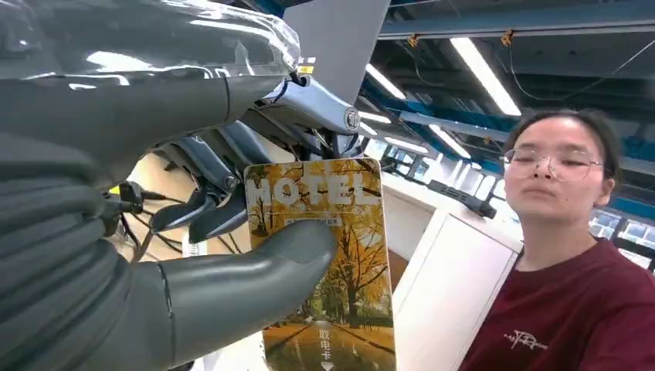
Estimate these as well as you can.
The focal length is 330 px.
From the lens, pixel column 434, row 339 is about 41.7 centimeters away.
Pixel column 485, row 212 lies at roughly 42.0 centimeters from the camera.
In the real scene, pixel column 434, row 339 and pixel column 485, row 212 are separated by 17.4 centimeters, point to point.
